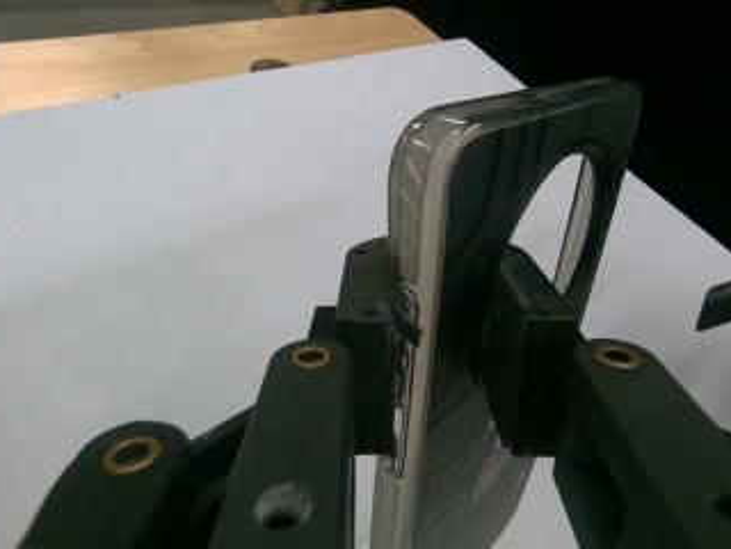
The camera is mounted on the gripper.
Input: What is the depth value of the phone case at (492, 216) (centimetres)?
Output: 8.2cm
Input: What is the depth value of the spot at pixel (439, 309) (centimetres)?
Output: 8.2cm
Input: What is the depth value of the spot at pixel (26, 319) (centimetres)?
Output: 23.3cm
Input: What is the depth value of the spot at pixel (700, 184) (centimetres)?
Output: 77.0cm
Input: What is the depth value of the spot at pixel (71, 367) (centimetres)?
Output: 22.6cm
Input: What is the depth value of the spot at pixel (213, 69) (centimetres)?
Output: 42.6cm
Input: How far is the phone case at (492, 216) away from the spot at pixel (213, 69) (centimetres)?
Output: 41.0cm
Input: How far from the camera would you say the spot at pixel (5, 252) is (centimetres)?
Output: 24.9cm
